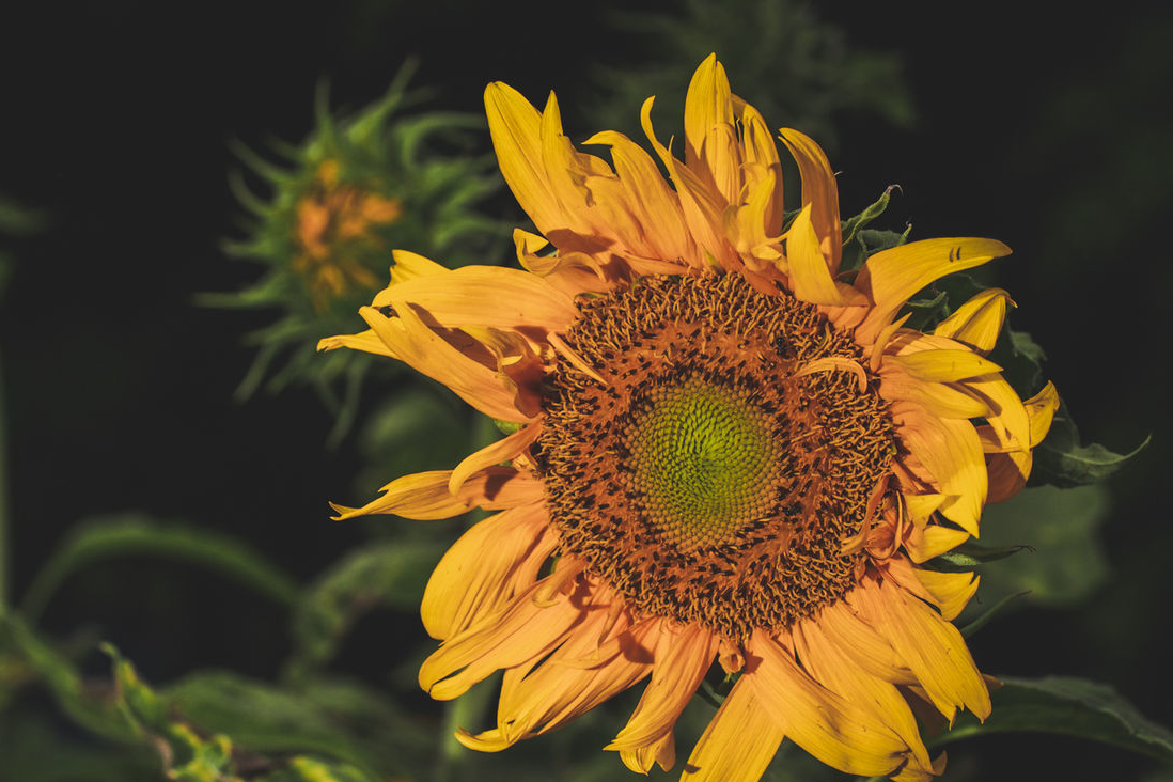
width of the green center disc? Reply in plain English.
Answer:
That'd be about 1.4 inches.
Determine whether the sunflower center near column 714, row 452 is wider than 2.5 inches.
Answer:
yes
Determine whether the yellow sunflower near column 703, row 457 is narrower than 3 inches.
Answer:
no
